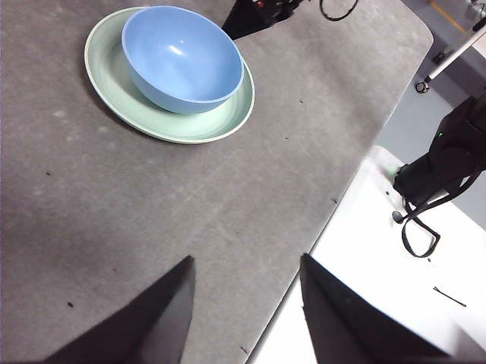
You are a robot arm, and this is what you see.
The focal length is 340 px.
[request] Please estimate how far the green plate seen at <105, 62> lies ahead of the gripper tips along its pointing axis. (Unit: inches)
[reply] 12.2 in from the fingertips.
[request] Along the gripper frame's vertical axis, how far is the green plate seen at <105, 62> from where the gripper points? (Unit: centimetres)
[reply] Shift 6.1 cm up.
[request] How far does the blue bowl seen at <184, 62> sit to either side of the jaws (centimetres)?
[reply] Roughly 8.3 cm left.
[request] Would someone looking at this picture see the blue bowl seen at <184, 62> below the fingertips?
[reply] No.
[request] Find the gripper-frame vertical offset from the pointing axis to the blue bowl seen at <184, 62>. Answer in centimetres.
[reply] The gripper should go 6.0 cm up.
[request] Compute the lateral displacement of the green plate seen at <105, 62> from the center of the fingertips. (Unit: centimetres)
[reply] My estimate is 16.3 cm left.
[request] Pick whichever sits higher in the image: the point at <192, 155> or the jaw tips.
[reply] The point at <192, 155> is higher in the image.
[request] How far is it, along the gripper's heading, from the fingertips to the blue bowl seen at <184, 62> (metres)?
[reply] 0.365 m.
